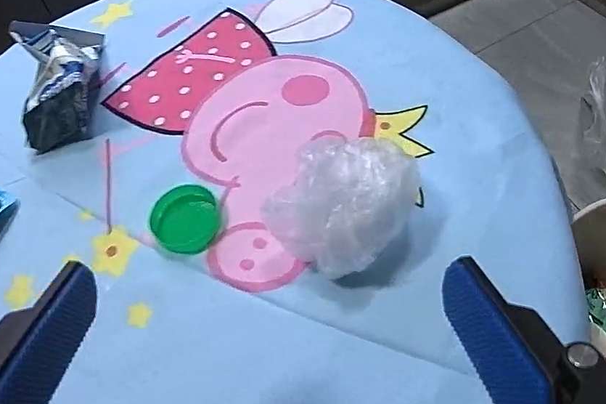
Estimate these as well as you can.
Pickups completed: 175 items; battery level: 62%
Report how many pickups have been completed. 175 items
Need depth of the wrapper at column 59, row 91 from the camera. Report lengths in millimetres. Approximately 266 mm
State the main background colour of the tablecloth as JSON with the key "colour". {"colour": "light blue"}
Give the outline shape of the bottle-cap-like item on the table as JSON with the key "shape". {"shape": "round"}
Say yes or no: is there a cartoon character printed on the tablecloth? Yes, there is.
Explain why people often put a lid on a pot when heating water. A lid traps heat and steam, so the water boils faster and uses less energy.
